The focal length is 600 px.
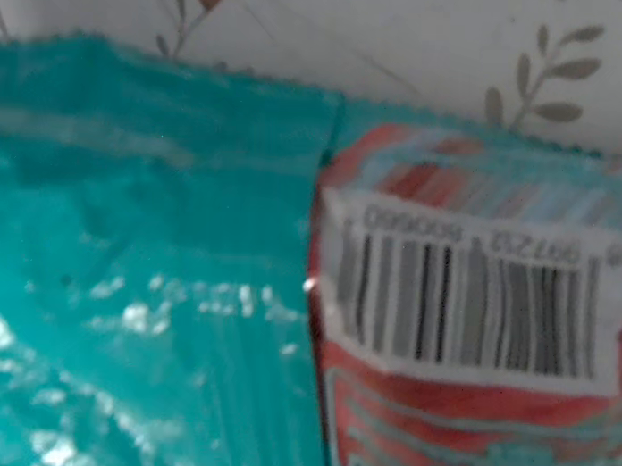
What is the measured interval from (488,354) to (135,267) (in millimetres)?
40

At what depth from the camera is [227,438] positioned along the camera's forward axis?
77mm

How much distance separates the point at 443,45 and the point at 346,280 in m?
0.041

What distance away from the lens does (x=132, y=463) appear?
8.2cm

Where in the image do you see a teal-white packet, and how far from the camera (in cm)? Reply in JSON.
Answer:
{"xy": [67, 329], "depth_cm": 7.8}

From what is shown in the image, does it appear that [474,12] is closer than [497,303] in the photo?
No

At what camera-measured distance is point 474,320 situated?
6.4 cm

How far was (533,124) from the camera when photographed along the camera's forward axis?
0.084 m

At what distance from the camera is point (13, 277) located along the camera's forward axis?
7.6 cm

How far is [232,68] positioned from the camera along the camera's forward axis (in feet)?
0.347

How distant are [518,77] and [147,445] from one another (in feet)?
0.223

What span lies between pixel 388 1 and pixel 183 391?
0.059 m

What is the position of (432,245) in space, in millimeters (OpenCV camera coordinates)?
(14, 1, 66)

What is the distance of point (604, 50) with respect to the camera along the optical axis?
78 millimetres

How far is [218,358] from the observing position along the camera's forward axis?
74 mm

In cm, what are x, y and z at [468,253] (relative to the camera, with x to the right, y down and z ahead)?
(1.8, 0.2, 6.5)
